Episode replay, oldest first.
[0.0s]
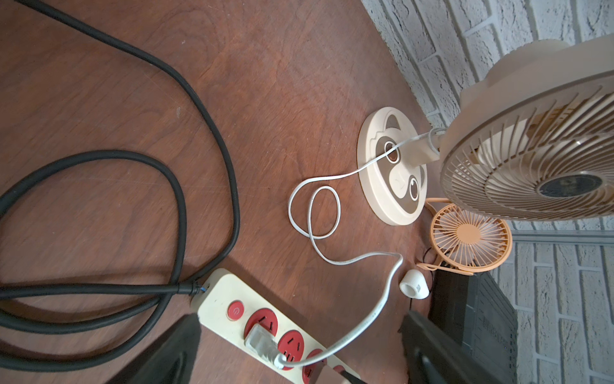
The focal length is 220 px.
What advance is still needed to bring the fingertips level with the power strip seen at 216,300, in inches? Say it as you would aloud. three inches
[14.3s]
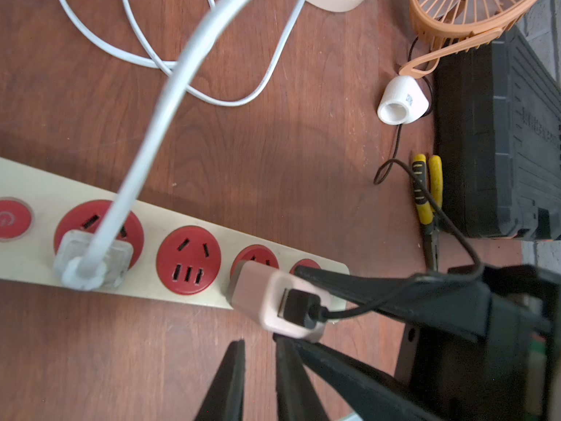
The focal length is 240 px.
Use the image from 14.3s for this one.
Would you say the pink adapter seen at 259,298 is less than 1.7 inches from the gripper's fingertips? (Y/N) Y
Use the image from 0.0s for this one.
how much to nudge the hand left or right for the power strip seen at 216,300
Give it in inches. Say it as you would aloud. left three inches
